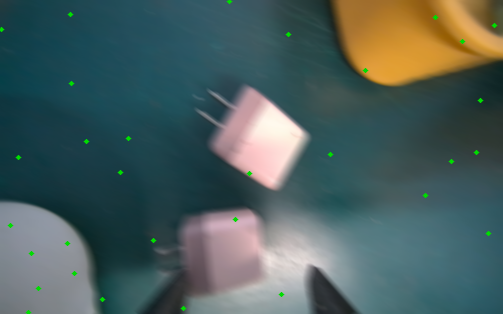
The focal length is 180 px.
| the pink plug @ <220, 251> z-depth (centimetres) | 10 |
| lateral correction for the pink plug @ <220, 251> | left |
